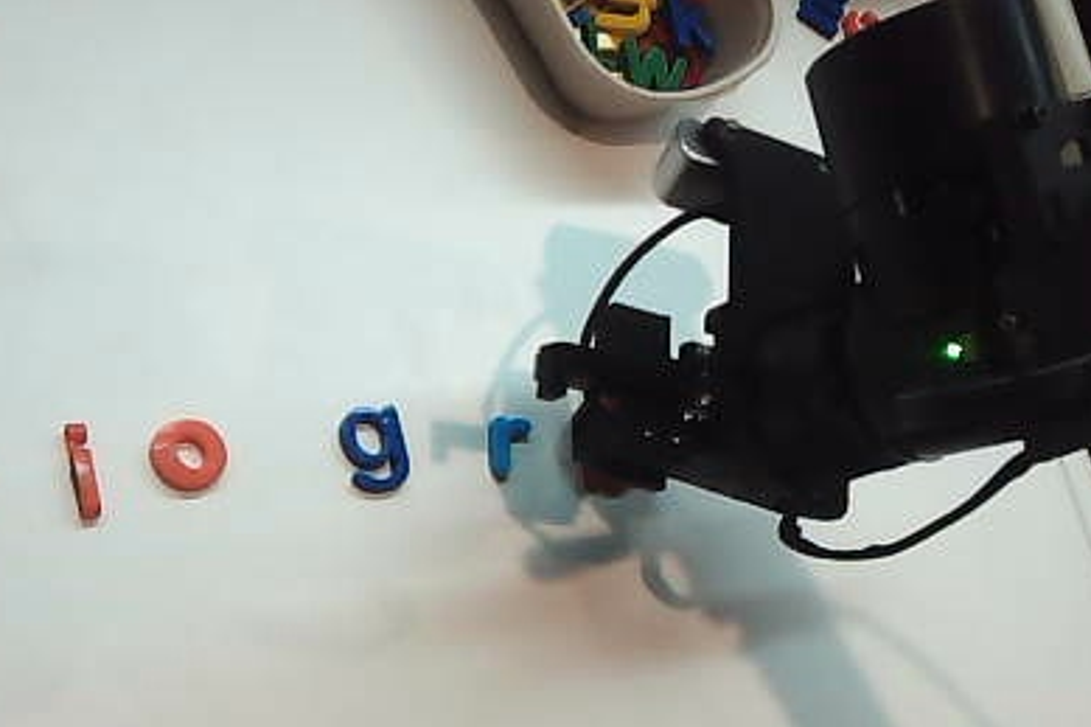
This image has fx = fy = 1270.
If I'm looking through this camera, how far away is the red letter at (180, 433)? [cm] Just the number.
43.3
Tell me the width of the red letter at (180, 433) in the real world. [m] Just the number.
0.024
